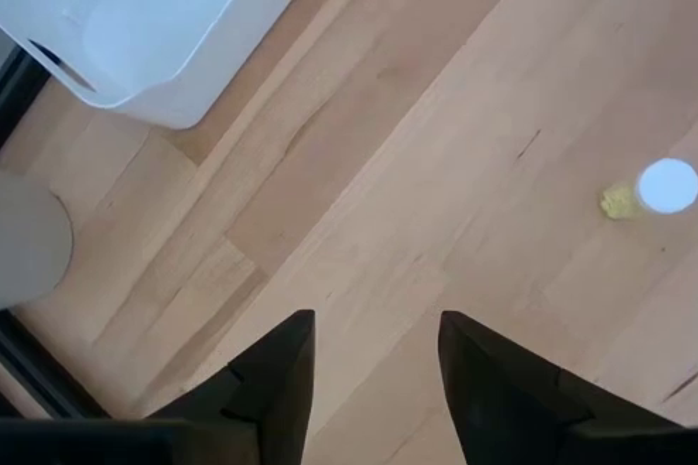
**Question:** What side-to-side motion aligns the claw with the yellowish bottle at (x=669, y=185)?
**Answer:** 153 millimeters right

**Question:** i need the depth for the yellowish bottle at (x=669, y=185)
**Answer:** roughly 222 millimeters

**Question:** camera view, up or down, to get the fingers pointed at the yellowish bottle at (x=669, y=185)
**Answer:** up

